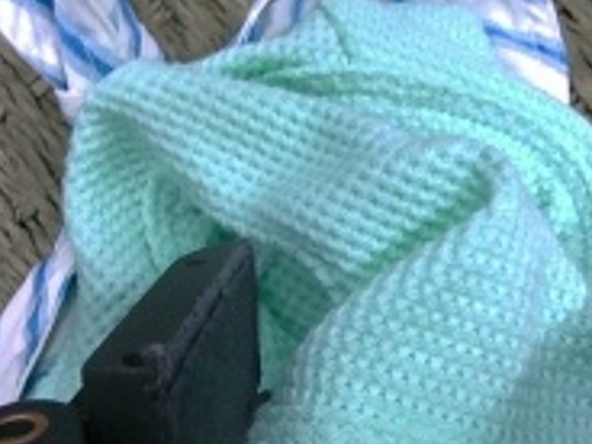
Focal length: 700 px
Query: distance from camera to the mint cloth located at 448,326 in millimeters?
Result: 81
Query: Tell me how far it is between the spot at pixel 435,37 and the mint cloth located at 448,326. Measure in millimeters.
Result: 55
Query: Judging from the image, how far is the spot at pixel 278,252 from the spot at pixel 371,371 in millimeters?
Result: 25
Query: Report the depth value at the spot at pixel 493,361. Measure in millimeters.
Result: 81
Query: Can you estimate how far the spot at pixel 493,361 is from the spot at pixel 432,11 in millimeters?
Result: 67
